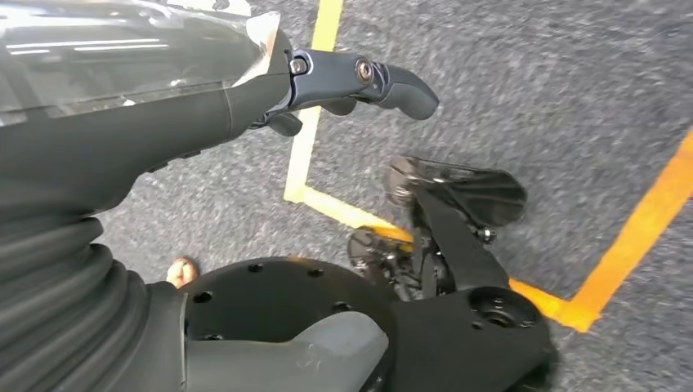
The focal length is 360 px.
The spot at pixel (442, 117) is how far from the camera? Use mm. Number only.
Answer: 594
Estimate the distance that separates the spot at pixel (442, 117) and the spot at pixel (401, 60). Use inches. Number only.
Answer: 4.6
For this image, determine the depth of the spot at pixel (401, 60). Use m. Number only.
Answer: 0.588
